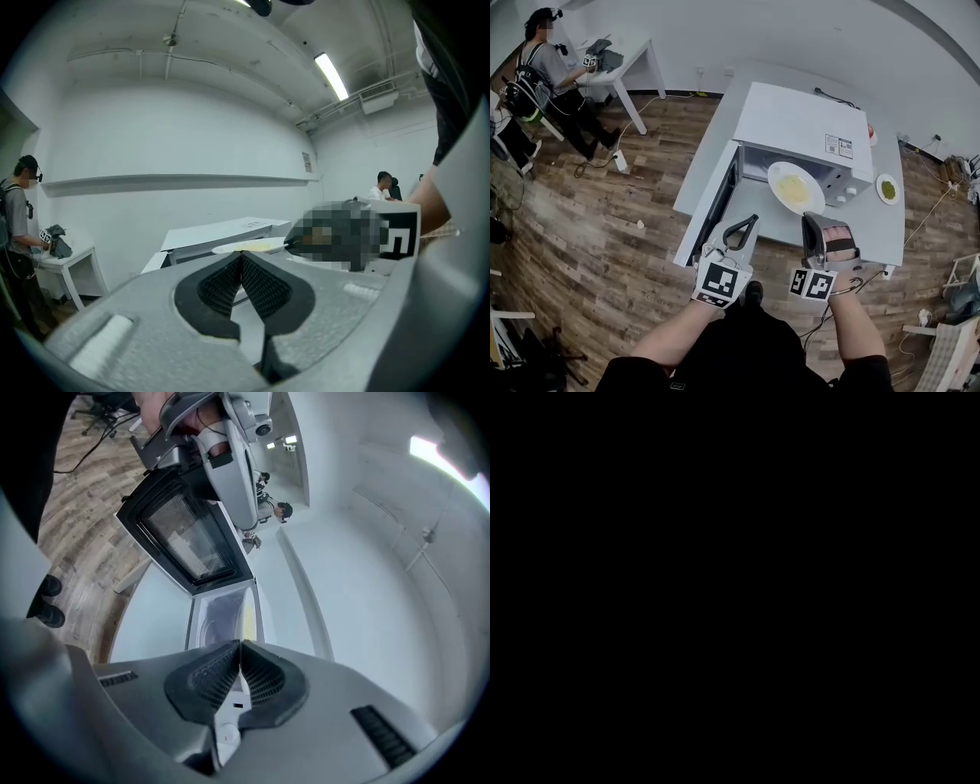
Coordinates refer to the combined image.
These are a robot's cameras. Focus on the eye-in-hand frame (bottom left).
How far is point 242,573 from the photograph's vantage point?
33.6cm

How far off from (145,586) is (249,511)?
31.9 cm

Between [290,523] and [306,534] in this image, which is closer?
[306,534]

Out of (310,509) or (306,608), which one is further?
(310,509)

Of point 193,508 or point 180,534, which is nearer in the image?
point 193,508

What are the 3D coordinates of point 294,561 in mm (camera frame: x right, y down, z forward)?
(818, -381, 1737)

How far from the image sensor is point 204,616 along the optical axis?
39.3 cm

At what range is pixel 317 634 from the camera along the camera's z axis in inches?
44.34

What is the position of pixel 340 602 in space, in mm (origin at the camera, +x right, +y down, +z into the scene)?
(1121, 192, 1086)

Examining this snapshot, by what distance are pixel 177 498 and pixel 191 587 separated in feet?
0.883

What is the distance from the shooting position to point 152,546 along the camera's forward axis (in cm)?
25.4

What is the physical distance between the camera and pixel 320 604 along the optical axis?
117.6cm

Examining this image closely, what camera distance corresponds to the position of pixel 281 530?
2.149 metres

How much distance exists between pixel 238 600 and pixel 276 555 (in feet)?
5.491

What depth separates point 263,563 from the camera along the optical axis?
195.6cm

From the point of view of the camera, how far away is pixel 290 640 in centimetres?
122.1

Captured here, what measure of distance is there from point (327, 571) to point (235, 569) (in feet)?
4.992

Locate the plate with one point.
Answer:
[248, 614]
